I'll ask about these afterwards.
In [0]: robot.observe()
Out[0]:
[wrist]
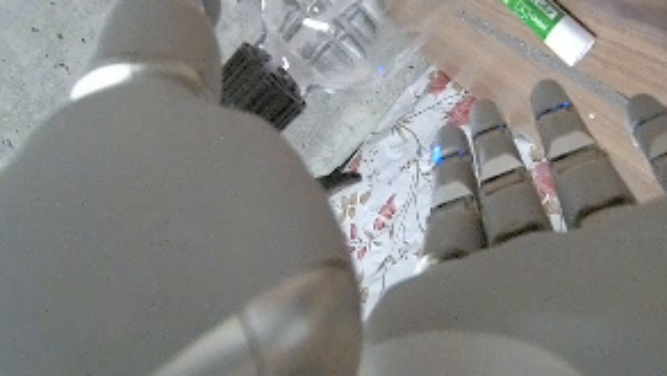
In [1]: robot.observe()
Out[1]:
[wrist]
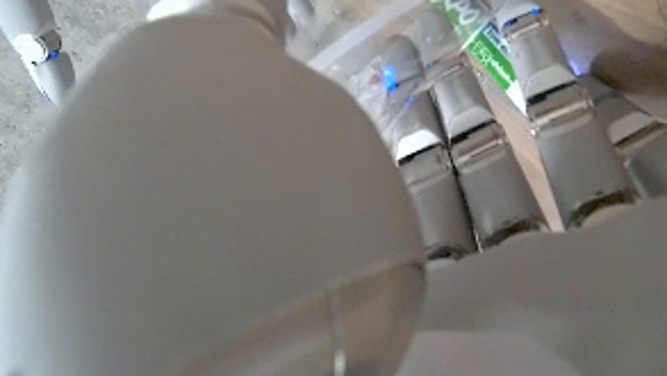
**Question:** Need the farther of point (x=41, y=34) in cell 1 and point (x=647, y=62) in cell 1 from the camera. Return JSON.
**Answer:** {"estimate": "point (x=41, y=34) in cell 1"}

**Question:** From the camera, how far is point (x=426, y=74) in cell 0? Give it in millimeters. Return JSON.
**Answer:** {"estimate_mm": 865}

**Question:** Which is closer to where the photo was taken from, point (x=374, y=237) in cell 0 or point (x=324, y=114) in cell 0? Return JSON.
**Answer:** {"estimate": "point (x=374, y=237) in cell 0"}

